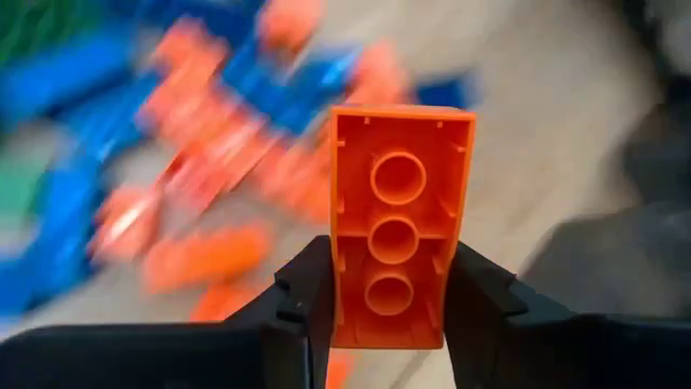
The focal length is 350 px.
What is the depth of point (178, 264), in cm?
20.3
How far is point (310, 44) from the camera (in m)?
0.275
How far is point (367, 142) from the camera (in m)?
0.088
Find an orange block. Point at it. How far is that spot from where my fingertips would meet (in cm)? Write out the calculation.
Where the fingertips would meet: pixel (380, 259), depth ≈ 11.0 cm
Orange block: pixel (402, 225), depth ≈ 9.3 cm
Forward = object depth − fingertip depth = 9.3 − 11.0 = -1.7 cm
Right of the fingertips ≈ 0.4 cm
Down from the fingertips ≈ -1.2 cm
Straight-line distance = √(forward² + right² + down²) = √((-1.7)² + 0.4² + (-1.2)²) = 2.1 cm
